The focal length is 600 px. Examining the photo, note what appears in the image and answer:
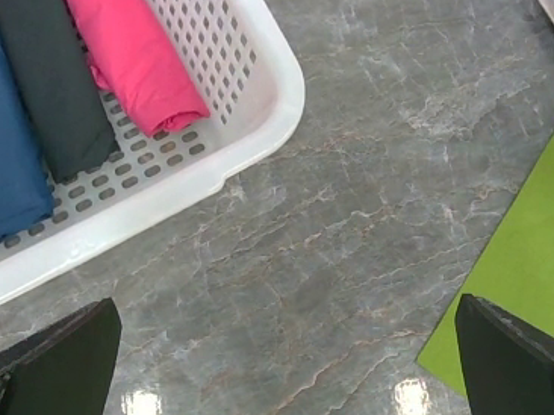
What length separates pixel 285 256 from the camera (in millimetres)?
383

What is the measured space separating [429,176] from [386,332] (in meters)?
0.110

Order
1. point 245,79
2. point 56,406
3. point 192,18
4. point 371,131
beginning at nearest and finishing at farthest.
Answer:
point 56,406 < point 245,79 < point 192,18 < point 371,131

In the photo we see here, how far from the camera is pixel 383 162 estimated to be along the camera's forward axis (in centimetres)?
40.4

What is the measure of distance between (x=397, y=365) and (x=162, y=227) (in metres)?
0.174

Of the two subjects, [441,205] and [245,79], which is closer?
[245,79]

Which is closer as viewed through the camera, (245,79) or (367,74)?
(245,79)

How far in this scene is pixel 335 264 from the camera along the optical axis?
385 mm

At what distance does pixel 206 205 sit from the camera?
387 mm

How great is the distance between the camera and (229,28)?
1.062ft

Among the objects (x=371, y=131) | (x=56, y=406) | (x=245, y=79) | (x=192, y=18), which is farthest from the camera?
(x=371, y=131)

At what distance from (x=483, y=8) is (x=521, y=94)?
7.1 centimetres

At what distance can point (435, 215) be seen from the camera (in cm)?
39.9

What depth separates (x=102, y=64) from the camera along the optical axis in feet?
1.249

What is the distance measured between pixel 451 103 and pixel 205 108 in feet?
0.570

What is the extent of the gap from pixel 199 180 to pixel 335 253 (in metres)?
0.136

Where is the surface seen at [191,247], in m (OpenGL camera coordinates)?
(-0.054, -0.026, -0.379)

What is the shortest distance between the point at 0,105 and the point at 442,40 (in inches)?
11.76

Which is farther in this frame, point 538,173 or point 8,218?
point 538,173

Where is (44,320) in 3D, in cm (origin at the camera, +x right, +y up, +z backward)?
(-14.1, -6.9, -36.1)

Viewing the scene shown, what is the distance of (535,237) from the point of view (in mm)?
400

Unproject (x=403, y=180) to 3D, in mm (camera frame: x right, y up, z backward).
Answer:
(86, 18, -403)

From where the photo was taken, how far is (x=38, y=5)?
37.7 centimetres
